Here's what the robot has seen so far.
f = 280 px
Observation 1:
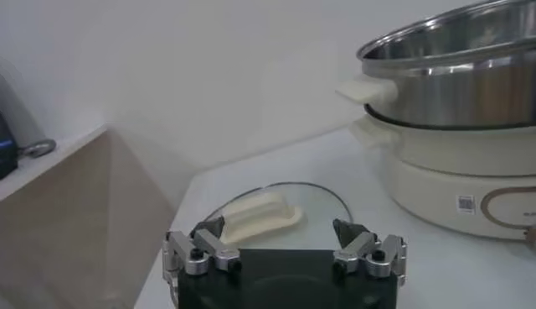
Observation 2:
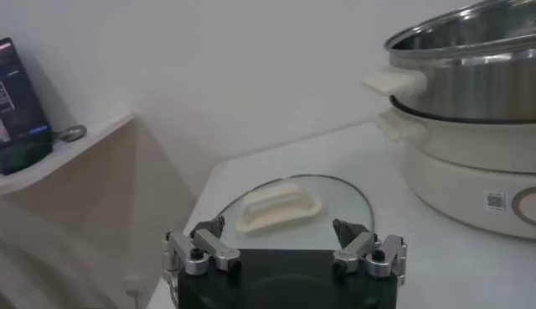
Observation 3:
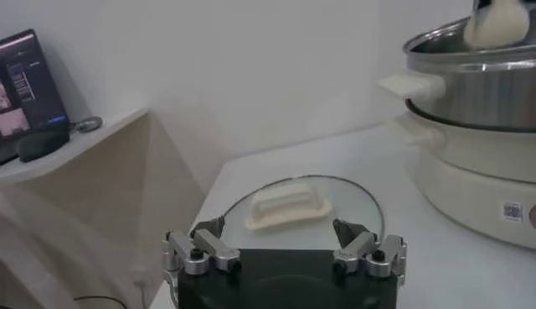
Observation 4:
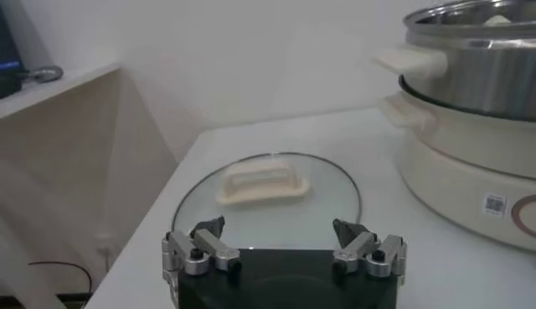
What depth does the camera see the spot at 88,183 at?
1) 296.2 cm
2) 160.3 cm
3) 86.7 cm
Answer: 3
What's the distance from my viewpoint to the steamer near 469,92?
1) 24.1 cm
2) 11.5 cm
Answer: 1
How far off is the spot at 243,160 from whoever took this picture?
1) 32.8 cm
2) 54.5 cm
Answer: 2
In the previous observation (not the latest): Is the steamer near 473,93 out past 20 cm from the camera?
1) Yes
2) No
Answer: 1
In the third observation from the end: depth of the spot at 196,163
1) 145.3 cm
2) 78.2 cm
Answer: 2
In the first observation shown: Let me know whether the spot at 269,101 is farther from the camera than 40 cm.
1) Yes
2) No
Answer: 1
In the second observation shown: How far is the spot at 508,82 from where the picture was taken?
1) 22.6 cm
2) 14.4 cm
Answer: 1
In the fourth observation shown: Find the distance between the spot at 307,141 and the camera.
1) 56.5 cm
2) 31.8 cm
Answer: 1
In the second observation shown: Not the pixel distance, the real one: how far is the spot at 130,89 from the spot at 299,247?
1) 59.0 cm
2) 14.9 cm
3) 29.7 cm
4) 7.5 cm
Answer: 1
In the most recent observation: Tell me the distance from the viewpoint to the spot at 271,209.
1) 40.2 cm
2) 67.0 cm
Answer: 1
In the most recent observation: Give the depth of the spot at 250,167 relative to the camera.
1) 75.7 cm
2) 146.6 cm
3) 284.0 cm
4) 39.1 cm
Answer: 4
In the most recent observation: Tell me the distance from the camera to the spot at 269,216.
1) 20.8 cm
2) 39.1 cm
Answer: 2
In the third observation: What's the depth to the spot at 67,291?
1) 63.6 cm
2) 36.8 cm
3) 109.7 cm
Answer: 3
